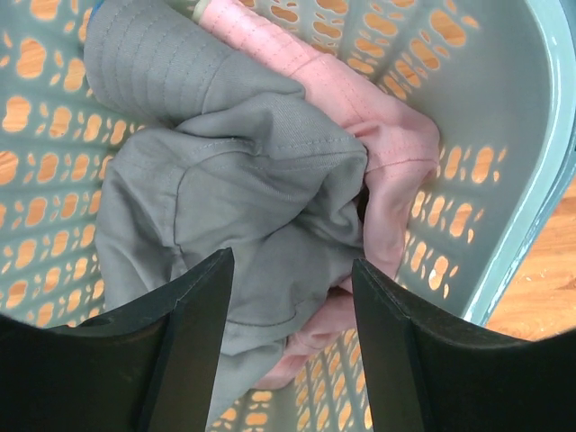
Sideways, where's the basket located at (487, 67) compared to the fingertips (cm)? No need to be exact.
Answer:
right 7
Would a move to the left bring the gripper in line with the fabric located at (247, 182)? (yes/no)
Answer:
yes
Ignoring left-right and up-down, how far ahead of the fingers along the gripper's axis is the fabric located at (247, 182) (cm)? No need to be exact. Just the number.
Answer:
4
How far away does the basket sit from the point where this was shot (cm)? No need to be exact. Just the number.
Answer:
12
